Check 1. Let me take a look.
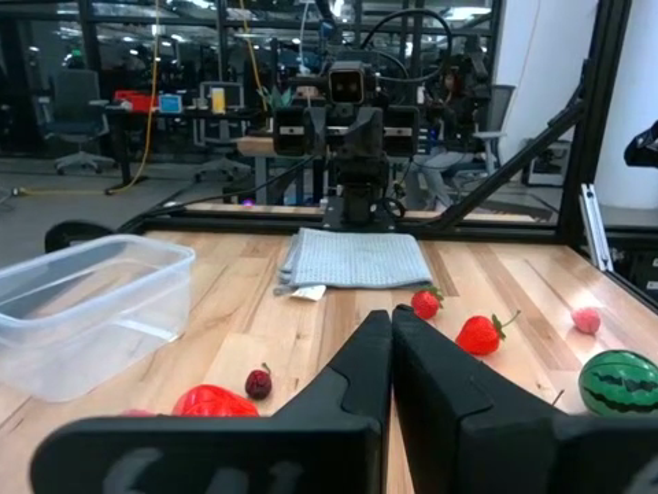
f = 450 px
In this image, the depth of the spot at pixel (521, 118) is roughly 4527 mm.
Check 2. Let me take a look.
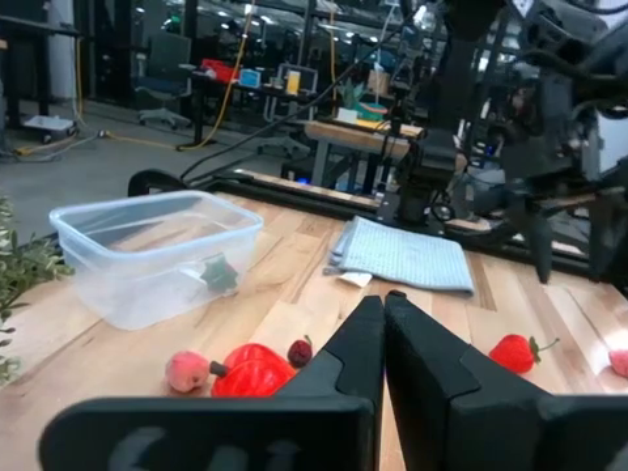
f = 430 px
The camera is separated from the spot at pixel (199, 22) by 4779 mm.
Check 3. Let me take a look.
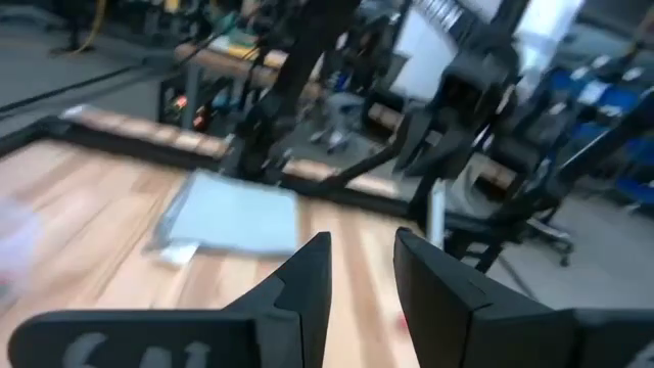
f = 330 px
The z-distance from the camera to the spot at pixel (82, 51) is 3961 mm.
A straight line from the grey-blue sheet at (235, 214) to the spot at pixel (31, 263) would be 258 mm long.
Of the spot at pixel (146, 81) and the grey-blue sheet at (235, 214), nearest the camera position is the grey-blue sheet at (235, 214).
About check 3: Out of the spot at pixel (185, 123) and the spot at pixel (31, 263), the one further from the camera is the spot at pixel (185, 123).
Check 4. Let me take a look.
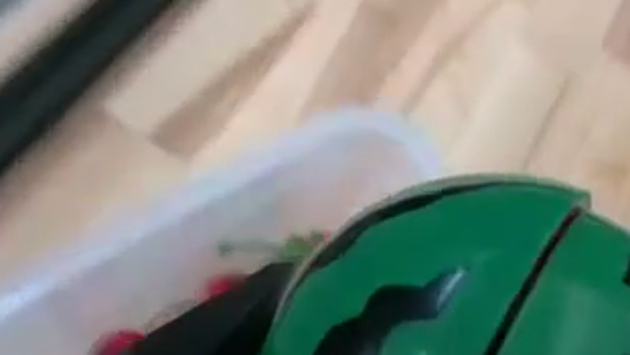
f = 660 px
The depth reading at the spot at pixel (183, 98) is 292 mm.
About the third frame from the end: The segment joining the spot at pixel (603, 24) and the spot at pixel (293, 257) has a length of 449 mm.
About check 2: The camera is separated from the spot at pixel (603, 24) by 404 mm.
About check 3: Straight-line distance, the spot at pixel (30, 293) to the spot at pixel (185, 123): 1918 mm.
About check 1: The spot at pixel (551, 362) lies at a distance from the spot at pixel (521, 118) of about 4692 mm.
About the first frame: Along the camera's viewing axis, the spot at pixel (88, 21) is 4494 mm out.
